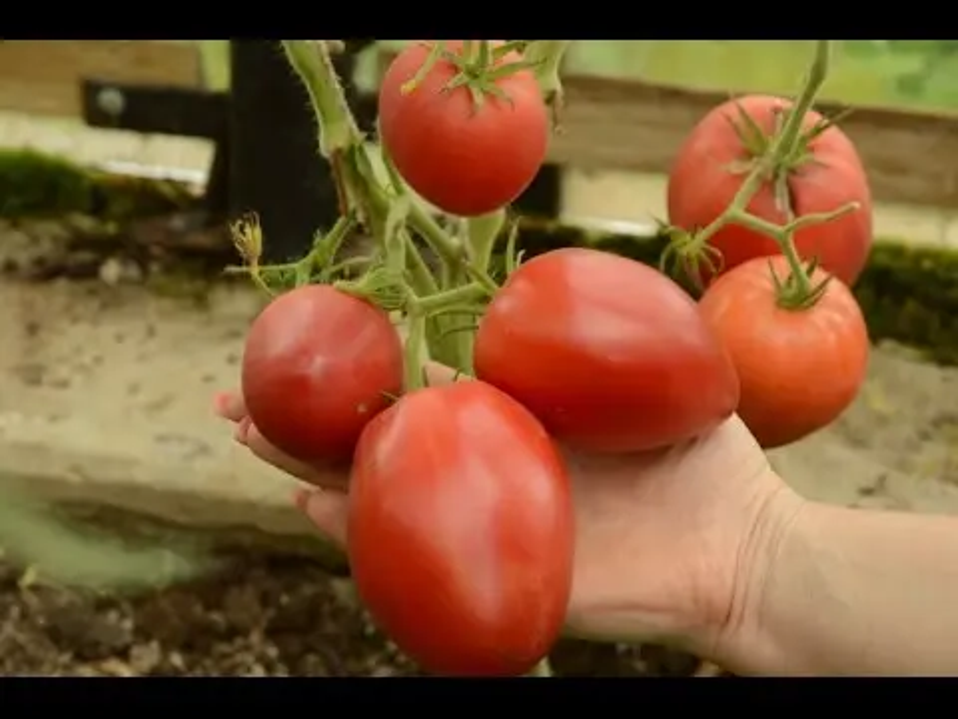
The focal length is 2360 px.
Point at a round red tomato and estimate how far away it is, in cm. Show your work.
Location: (462, 530)
Endpoints: (438, 388), (487, 676)
Apparent size = sqrt((487 - 438)^2 + (676 - 388)^2) = 292 px
Actual size: about 9.2 cm
Distance = focal length * actual size / apparent size = 2360 * 9.2 / 292 = 74.4 cm
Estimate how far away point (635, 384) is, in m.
0.788
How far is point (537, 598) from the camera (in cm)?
73.6
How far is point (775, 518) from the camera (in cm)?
88.4
